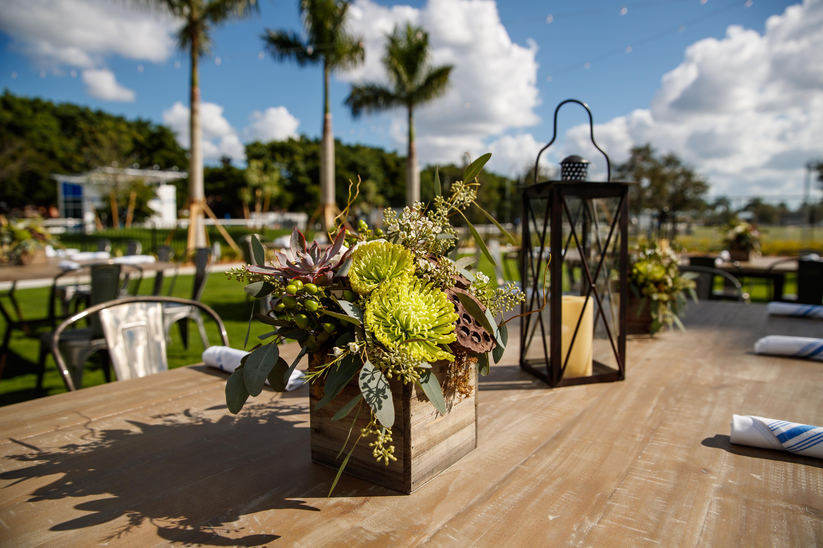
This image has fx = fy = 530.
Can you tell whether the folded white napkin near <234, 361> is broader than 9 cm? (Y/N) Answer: N
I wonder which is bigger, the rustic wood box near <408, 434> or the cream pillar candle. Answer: The rustic wood box comes out bigger.
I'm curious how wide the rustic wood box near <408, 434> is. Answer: roughly 11.0 cm
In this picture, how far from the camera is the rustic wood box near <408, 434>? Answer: Approximately 47.9 cm.
